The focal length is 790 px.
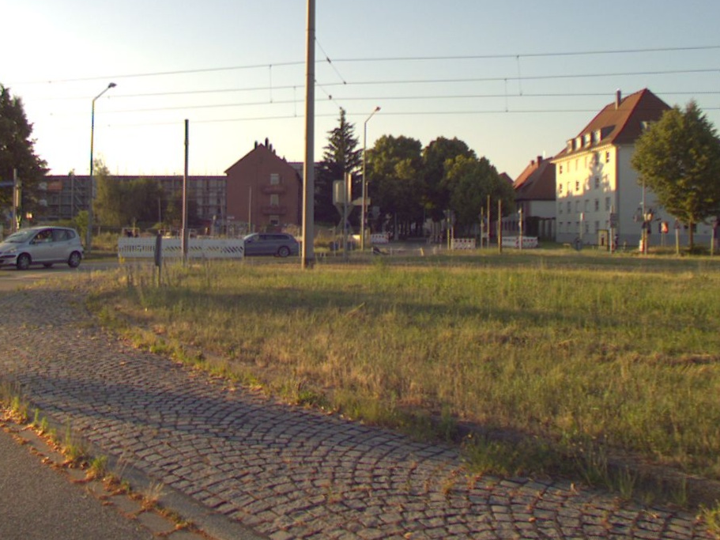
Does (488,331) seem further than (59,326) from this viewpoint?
No

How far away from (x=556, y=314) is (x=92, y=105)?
43.0 meters

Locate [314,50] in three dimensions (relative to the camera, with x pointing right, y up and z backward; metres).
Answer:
(-1.34, 6.28, -22.93)

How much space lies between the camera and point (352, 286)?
13765 mm

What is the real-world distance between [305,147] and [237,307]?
40.7ft

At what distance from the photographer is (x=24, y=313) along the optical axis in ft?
37.5

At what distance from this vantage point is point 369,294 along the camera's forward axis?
40.8 ft

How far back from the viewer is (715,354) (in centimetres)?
728

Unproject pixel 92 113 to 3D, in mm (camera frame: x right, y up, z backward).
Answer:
(-16646, 9468, -46864)

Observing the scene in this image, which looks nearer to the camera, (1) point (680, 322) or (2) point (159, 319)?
(1) point (680, 322)

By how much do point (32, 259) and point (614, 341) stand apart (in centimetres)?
2334

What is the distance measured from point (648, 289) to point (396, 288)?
12.7 ft

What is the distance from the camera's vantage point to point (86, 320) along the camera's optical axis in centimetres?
1059

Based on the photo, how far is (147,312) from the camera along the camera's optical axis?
34.5ft

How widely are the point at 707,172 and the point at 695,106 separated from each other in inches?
257

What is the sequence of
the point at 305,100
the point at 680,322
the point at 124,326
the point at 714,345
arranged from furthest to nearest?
the point at 305,100
the point at 124,326
the point at 680,322
the point at 714,345

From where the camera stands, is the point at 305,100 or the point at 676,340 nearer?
the point at 676,340

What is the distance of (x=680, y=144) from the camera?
69.0 m

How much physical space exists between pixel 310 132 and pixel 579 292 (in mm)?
11894

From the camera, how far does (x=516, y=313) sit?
32.2 feet

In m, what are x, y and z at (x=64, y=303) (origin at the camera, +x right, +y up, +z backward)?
(-5.10, -0.60, -13.09)

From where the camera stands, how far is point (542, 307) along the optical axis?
10.6 metres

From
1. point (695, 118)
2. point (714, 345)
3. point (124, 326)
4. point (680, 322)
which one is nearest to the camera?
point (714, 345)
